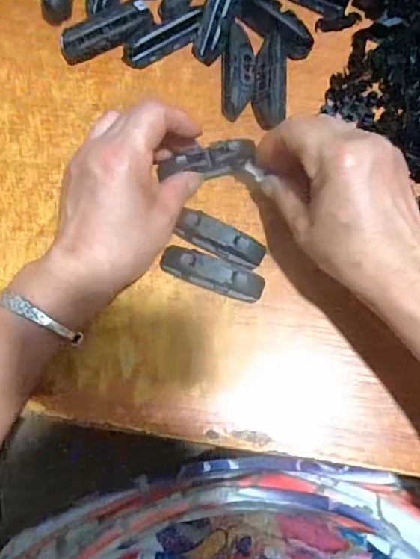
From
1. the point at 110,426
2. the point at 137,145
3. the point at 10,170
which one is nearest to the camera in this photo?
the point at 137,145

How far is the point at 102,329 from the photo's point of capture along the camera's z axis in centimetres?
34.4

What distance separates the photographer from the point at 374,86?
379 millimetres

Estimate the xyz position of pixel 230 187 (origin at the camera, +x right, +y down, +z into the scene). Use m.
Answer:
(0.015, -0.069, 0.371)

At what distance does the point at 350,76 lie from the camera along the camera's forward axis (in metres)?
0.386

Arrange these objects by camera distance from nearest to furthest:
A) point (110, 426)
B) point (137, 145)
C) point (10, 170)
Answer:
point (137, 145) < point (110, 426) < point (10, 170)

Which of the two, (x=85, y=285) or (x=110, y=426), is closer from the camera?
(x=85, y=285)

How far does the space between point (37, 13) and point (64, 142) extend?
0.375ft

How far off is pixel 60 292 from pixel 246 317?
13.1 cm

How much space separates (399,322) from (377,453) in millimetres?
111

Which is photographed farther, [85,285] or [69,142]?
[69,142]

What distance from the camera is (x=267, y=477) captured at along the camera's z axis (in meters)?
0.389

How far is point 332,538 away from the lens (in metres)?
0.317

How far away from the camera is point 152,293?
0.353 m

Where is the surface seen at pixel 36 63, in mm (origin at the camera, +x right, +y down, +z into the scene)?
(-136, -170, 390)

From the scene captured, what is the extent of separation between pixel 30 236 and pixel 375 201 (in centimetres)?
24.0

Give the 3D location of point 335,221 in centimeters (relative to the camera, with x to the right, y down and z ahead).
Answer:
(7.0, -3.3, 27.5)

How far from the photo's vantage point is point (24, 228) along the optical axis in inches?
14.26

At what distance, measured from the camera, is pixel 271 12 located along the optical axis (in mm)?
379

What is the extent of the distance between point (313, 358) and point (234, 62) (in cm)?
22.6

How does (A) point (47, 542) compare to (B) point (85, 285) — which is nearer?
(B) point (85, 285)

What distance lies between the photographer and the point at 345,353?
344mm

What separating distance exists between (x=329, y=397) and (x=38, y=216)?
245 mm
